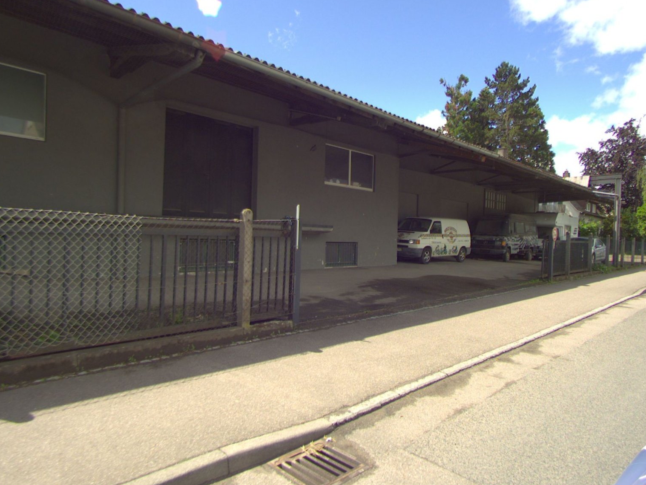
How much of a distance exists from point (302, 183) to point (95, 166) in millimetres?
5843

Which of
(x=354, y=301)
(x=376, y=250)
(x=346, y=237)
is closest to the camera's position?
(x=354, y=301)

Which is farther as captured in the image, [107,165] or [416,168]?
[416,168]

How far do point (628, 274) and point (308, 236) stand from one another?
1405 centimetres

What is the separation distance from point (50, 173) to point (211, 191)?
12.1ft

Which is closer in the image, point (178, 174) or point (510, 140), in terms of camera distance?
point (178, 174)

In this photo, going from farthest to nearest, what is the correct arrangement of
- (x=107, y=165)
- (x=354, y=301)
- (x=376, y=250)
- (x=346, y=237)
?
1. (x=376, y=250)
2. (x=346, y=237)
3. (x=107, y=165)
4. (x=354, y=301)

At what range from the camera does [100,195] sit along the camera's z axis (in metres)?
8.94

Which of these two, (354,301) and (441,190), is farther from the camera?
(441,190)

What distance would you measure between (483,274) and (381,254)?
3592mm

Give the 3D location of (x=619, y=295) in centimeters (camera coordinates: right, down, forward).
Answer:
(809, 139, 1165)

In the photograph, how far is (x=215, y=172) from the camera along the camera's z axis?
11.0 metres

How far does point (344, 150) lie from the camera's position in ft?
47.0

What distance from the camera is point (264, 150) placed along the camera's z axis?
11.9 m

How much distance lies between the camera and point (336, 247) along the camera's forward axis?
14171mm

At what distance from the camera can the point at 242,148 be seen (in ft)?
38.2

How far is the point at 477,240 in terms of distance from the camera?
2197 centimetres

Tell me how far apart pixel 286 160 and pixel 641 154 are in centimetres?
5351

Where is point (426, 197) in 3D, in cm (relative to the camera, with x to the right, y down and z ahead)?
(500, -210, 2044)

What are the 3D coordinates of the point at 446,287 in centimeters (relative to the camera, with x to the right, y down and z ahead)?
(317, 111, 1085)

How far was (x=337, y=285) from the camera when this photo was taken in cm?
988

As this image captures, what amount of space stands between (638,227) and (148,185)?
168ft

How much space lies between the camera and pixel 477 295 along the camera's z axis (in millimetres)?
10142
